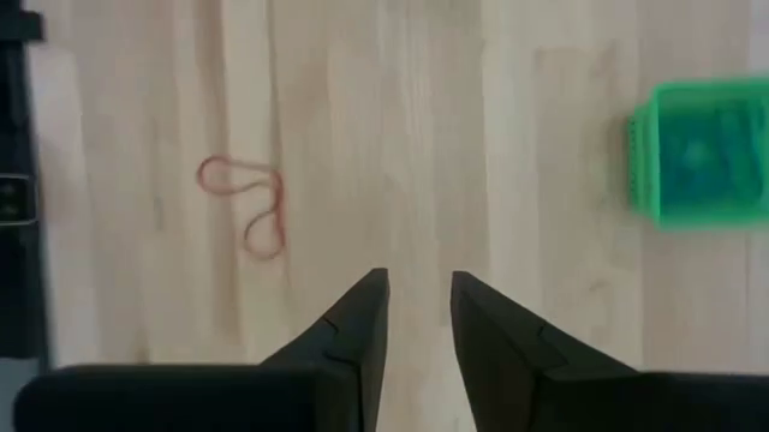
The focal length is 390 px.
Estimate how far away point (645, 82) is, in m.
0.349
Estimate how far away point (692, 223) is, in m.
0.352
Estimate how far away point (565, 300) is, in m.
0.362
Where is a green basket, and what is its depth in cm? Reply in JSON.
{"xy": [698, 169], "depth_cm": 34.4}
